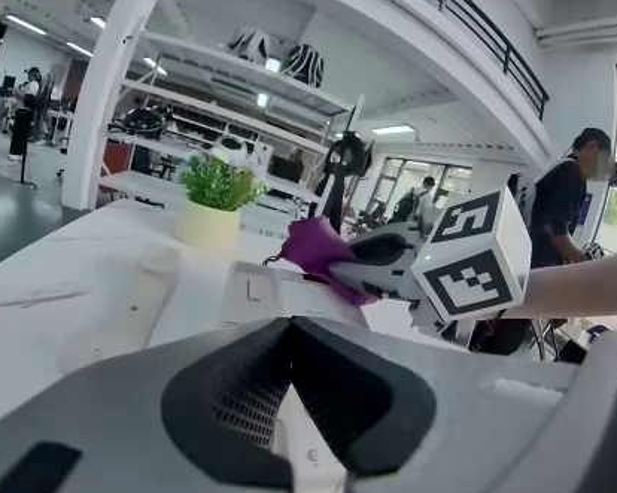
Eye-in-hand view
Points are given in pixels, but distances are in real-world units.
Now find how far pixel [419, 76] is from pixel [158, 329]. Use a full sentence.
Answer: Taking depth into account, pixel [158, 329] and pixel [419, 76] are 10.6 ft apart.
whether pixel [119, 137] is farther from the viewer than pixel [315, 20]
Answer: No
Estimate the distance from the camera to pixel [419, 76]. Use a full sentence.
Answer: The estimated depth of pixel [419, 76] from the camera is 6.9 ft.
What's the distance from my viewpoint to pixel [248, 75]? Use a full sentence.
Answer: Pixel [248, 75] is at a depth of 5.0 ft.
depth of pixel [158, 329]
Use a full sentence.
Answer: Pixel [158, 329] is at a depth of 0.7 ft.
